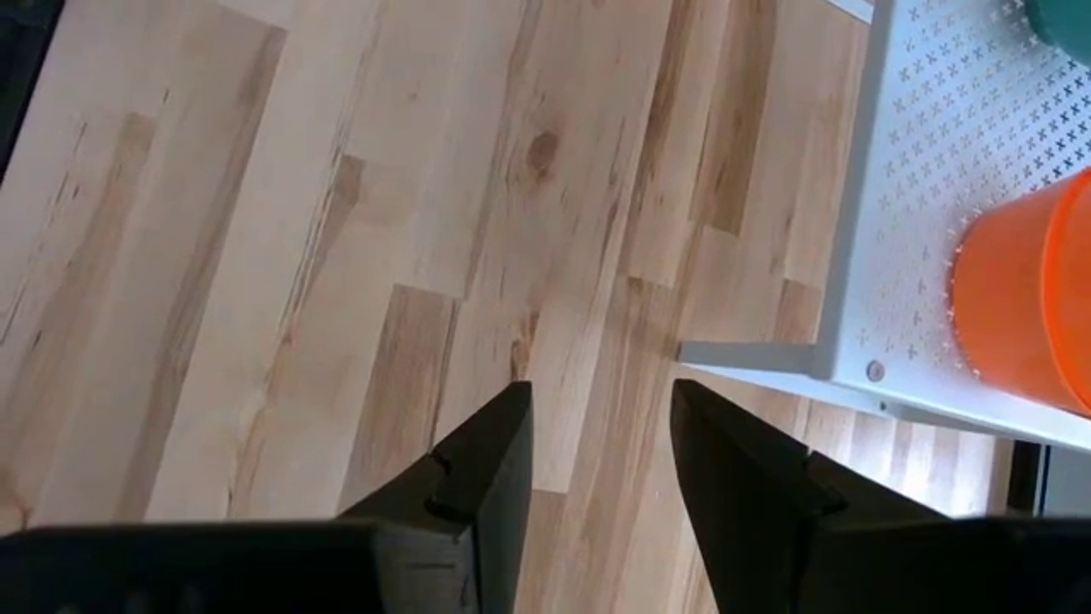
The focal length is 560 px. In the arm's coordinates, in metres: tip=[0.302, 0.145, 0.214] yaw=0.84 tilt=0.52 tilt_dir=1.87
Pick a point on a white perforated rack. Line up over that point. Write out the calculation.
White perforated rack: pixel (972, 135)
Where the gripper would land: (463, 367)
Error right in the image: about 0.237 m
Error up in the image: about 0.119 m
Image right, in the arm's axes = (cos(yaw), sin(yaw)) = (cos(0.84), sin(0.84)) = (0.667, 0.745)
Image up, in the arm's axes = (-sin(yaw), cos(yaw)) = (-0.745, 0.667)
Move = error right * image right + error up * image up = 0.237 * (0.667, 0.745) + 0.119 * (-0.745, 0.667) = (0.069, 0.256) m
New position = tip + move = (0.302, 0.145) + (0.069, 0.256) = (0.371, 0.401) m
Length of the move = sqrt(0.069^2 + 0.256^2) = 0.265 m
Lined up already (within 0.02 m)? 0.265 >= 0.02, so no
